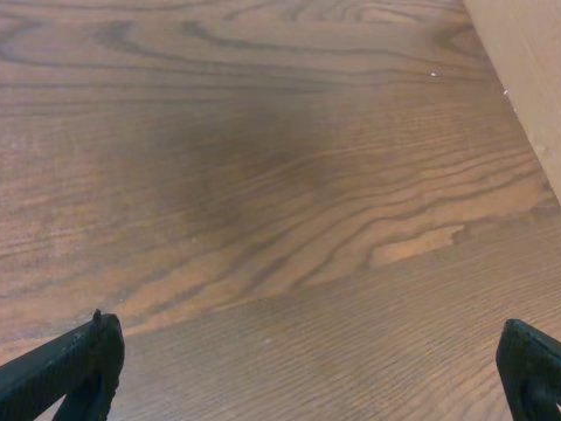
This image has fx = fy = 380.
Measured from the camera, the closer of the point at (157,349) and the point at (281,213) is the point at (157,349).
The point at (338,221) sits 14.1 in from the camera.
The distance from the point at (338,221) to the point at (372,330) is 4.1 in.
